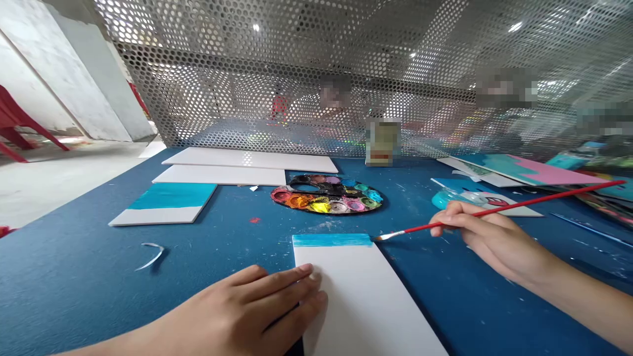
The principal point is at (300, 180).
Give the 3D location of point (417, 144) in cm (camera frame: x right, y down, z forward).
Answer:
(44.2, -18.0, 60.7)

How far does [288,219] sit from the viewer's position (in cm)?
24.7

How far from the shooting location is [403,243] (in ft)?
0.752

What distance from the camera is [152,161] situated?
0.346 m

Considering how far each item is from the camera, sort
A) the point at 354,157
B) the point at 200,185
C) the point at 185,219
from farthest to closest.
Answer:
the point at 354,157
the point at 200,185
the point at 185,219

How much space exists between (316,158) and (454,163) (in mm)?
492

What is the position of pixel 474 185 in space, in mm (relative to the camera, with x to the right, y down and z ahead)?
(465, 21, 430)

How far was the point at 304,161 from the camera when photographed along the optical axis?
1.446 ft

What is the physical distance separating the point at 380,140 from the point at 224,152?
18.11 inches

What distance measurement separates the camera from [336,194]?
0.317m

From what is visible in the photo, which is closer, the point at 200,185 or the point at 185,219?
the point at 185,219

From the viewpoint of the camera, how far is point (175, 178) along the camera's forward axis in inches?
12.06

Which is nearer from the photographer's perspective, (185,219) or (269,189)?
(185,219)

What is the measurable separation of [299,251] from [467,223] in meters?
0.193

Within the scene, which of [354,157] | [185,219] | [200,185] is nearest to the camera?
[185,219]

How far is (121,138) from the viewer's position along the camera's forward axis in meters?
2.181

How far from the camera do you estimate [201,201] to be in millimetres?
259

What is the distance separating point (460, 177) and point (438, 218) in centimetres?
41.6

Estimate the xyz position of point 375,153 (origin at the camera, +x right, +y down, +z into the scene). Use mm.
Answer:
(228, -109, 492)

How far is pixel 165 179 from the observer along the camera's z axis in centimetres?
29.9

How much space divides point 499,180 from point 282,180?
604 mm

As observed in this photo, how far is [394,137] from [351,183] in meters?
0.287
